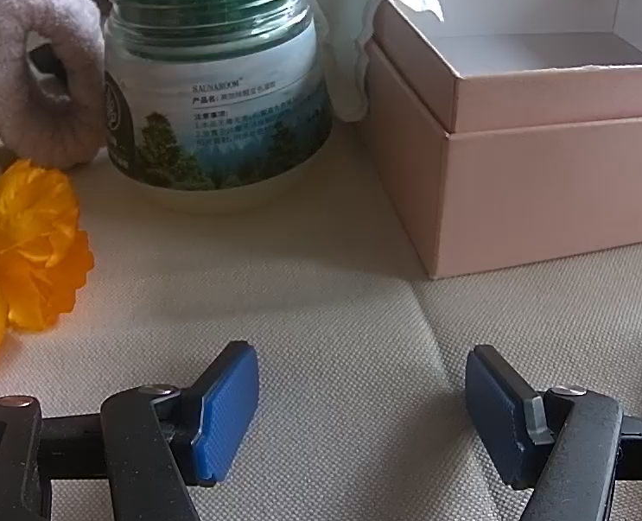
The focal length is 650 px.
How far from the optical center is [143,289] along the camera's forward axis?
0.20 m

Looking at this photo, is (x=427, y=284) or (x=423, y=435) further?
(x=427, y=284)

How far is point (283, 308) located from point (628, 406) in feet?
0.33

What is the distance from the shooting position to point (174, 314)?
0.19 metres

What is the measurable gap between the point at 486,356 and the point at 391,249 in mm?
85

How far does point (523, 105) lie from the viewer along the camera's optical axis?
163mm

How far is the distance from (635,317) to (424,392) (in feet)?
0.23

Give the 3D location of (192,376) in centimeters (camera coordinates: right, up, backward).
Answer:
(-3.4, -3.1, -17.0)

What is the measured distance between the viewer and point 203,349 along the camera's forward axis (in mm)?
177

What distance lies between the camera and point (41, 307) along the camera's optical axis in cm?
17.7

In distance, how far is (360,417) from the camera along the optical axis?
0.521 ft

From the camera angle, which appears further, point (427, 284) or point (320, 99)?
point (320, 99)

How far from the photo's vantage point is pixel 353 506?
0.14 m

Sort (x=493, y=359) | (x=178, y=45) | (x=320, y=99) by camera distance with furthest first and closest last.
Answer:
(x=320, y=99) → (x=178, y=45) → (x=493, y=359)

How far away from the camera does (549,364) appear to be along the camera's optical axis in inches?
6.64

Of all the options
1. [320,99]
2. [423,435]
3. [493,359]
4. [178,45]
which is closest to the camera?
[493,359]

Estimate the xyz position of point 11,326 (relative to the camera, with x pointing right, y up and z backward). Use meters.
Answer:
(-0.093, -0.021, -0.180)

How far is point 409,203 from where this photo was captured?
0.21 m

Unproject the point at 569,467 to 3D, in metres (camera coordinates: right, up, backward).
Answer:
(0.032, -0.027, -0.077)

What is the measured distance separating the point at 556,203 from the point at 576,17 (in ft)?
0.74

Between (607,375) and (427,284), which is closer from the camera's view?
(607,375)

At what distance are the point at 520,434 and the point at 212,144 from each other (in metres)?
0.14

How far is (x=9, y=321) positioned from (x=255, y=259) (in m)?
0.08
